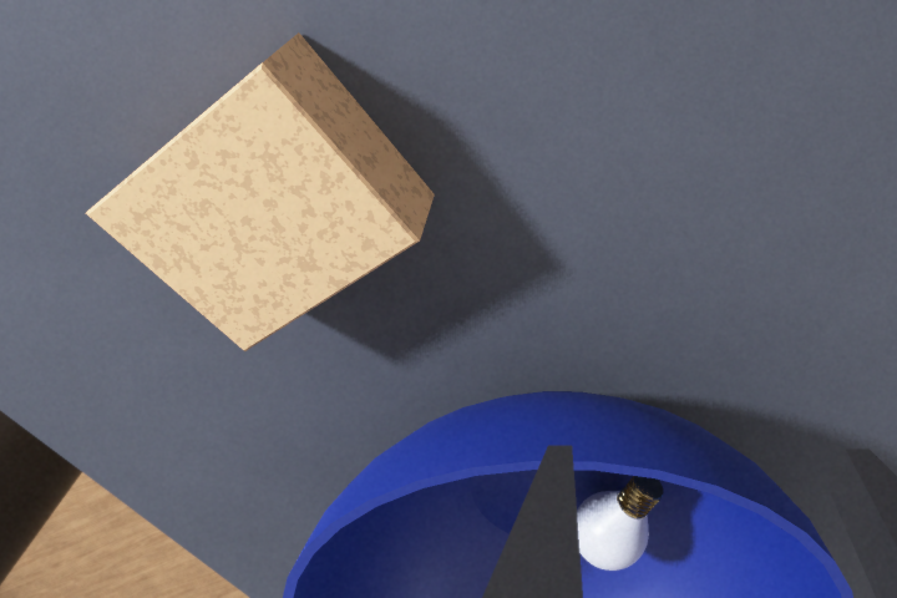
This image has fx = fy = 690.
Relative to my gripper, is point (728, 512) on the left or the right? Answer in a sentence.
In the photo, point (728, 512) is found to the right of the gripper.

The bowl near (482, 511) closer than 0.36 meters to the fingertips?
Yes

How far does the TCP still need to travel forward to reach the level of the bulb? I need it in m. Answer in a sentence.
Projected onto the approach axis, the distance from the fingertips to the bulb comes to 0.07 meters.

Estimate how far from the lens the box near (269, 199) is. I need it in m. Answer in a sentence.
The scene depth at the box is 0.17 meters.

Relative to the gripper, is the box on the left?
Yes

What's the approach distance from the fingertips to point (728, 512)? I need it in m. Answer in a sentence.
In the pointing direction, the distance still to close between the jaws and point (728, 512) is 0.08 meters.

